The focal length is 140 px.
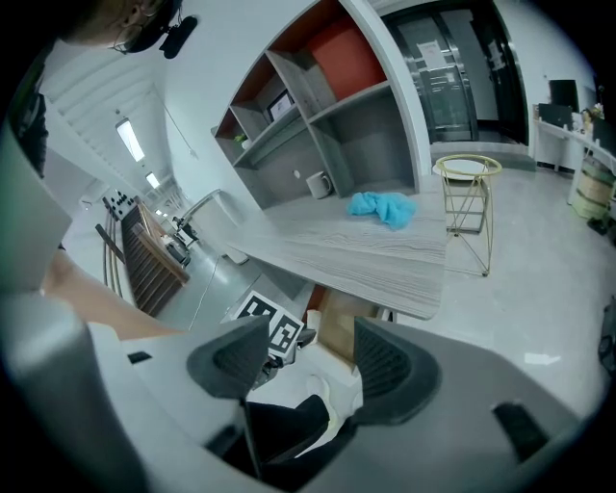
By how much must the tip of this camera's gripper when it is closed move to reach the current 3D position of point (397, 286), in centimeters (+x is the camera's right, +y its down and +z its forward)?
(13.2, 0.4, 8.3)

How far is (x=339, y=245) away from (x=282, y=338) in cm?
21.5

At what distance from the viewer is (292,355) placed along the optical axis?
0.228 metres

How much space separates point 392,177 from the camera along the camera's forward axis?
451 mm

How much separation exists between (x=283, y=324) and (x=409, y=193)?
435 millimetres

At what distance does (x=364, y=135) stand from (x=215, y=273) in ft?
7.158

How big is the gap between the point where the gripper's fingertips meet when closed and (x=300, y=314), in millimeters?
1090

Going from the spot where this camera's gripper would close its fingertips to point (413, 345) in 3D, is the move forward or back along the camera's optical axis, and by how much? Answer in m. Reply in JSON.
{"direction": "back", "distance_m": 0.050}

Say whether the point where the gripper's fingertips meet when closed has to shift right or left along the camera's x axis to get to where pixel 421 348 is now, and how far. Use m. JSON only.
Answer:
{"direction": "right", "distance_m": 0.061}

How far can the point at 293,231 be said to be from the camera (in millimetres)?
476

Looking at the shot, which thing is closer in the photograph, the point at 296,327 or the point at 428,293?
the point at 428,293

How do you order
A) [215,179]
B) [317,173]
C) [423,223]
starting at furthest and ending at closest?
[215,179], [317,173], [423,223]

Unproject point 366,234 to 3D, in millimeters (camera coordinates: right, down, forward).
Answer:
(118, -27, 304)

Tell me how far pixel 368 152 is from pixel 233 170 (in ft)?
3.757

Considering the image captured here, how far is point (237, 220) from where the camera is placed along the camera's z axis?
1.978 meters

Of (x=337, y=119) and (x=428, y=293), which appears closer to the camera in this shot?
(x=428, y=293)

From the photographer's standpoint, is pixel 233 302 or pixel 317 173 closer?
pixel 317 173

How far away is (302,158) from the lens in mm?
626

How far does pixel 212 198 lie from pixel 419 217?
1.594 m

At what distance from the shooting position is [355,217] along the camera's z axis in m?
0.373

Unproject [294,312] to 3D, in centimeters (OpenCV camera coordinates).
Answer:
(-14.2, 53.2, 112.0)

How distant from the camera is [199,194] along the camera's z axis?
241.2 centimetres

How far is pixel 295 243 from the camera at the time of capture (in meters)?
0.411

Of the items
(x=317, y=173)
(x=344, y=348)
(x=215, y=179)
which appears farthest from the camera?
(x=215, y=179)

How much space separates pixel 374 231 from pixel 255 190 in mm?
844

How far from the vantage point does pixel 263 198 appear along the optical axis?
929 millimetres

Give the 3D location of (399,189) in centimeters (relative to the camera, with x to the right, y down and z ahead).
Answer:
(26.5, -17.3, 38.1)
